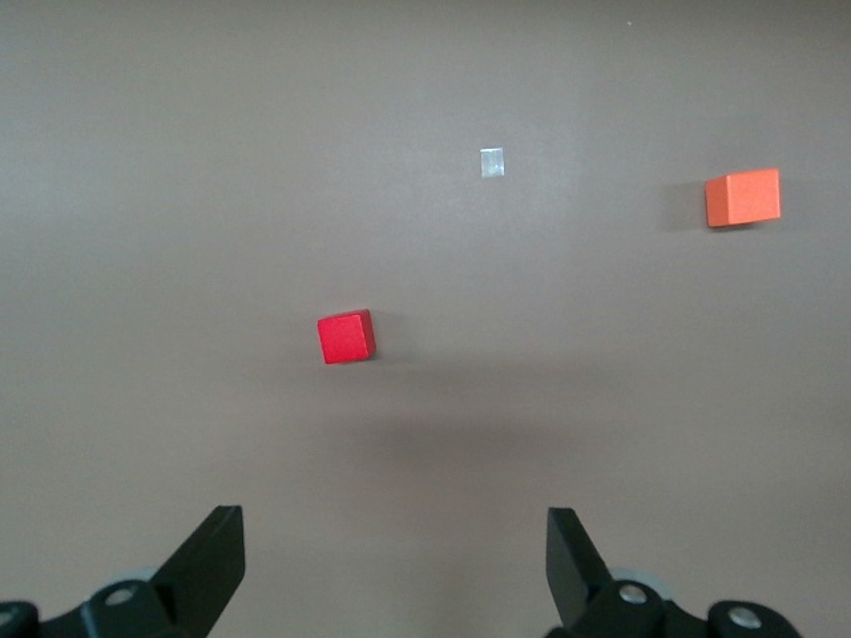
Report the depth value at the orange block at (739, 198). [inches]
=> Close to 20.1 inches.
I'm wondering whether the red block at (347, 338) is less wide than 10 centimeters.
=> Yes
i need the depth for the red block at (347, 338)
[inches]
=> 21.8 inches.
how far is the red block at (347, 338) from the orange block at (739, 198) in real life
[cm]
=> About 42.4 centimeters apart.
